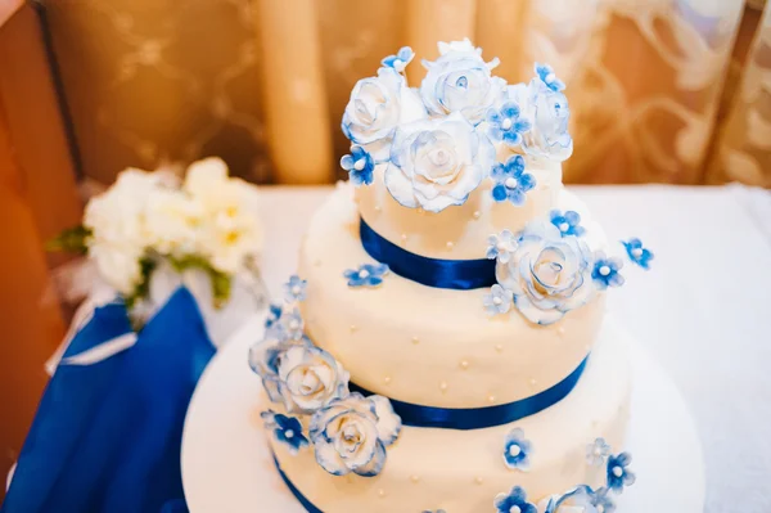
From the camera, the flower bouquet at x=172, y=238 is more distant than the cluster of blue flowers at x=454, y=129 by 15.9 inches.
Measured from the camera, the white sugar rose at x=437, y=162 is 28.7 inches away.
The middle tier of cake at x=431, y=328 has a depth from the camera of 30.7 inches.
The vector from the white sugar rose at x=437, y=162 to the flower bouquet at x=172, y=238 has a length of 19.2 inches.
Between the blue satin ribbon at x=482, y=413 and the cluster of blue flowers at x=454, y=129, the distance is 8.7 inches.
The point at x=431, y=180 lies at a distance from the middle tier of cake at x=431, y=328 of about 4.5 inches.
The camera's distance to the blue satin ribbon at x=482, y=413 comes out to 31.7 inches.
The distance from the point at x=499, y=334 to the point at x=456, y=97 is 6.9 inches.
